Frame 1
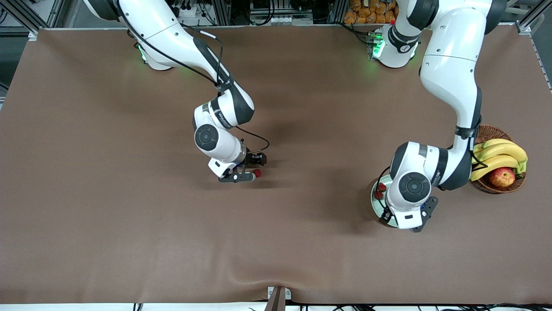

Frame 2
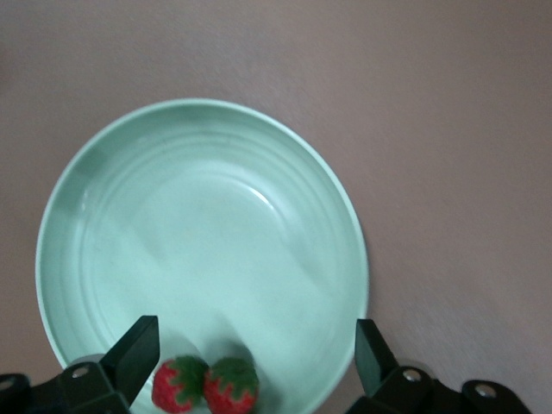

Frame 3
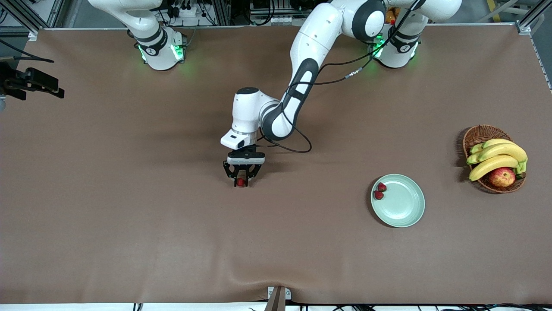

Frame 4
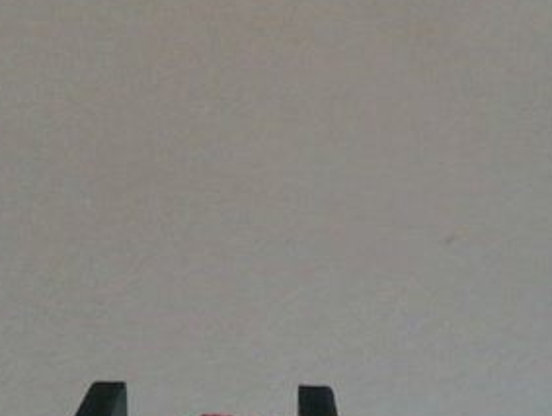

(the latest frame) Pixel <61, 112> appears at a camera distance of 21.7 cm.
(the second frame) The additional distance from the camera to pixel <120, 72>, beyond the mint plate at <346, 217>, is 4.4 cm.
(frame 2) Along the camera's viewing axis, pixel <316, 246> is 19.4 cm out.
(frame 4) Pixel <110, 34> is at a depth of 23.6 cm.
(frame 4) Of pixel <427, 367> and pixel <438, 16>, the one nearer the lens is pixel <427, 367>.
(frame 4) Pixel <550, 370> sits 22.3 cm from the camera.
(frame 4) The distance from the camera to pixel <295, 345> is 20.4 cm.
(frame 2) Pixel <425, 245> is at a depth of 19.3 cm.
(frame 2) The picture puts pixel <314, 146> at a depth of 20.3 cm.
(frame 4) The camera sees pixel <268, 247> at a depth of 21.6 cm.
